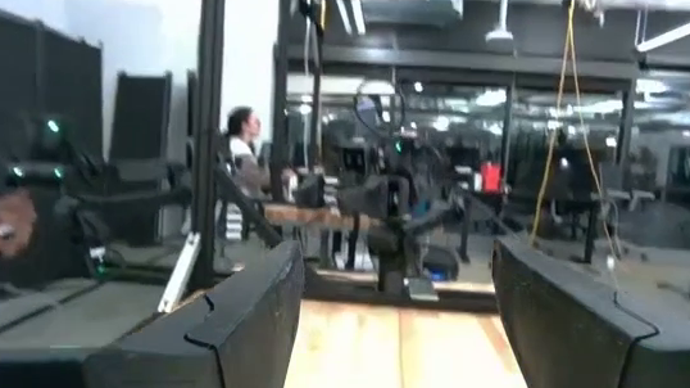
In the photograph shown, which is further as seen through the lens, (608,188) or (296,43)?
(608,188)

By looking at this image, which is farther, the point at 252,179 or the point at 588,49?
the point at 588,49

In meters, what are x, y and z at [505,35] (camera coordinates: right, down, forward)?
(1.644, -1.616, 4.132)

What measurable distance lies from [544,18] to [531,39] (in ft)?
0.799

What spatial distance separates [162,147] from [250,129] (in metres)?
1.510

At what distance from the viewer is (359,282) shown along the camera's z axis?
32.64 inches

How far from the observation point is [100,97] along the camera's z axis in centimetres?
374.9

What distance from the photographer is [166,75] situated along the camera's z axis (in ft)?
13.515

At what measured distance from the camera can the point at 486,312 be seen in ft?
2.448

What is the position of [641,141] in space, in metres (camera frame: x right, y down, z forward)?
(3.232, -0.565, 4.326)

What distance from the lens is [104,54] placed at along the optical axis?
392.2cm

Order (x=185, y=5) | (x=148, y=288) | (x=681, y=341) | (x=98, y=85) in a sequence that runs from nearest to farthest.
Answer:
1. (x=681, y=341)
2. (x=148, y=288)
3. (x=98, y=85)
4. (x=185, y=5)

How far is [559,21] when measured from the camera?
4179mm

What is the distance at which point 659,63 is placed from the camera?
4.145 m

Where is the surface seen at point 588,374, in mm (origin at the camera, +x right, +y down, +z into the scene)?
(44, 33, 73)

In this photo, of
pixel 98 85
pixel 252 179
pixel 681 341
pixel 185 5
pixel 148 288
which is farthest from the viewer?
pixel 185 5

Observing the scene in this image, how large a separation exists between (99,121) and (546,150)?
4.373m

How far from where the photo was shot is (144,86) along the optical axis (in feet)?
13.008

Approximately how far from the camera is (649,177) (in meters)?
4.348

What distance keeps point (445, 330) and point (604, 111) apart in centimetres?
462.2

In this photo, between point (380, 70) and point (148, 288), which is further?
point (380, 70)

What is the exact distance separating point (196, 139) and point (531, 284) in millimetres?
756

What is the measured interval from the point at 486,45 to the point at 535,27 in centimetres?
54.5
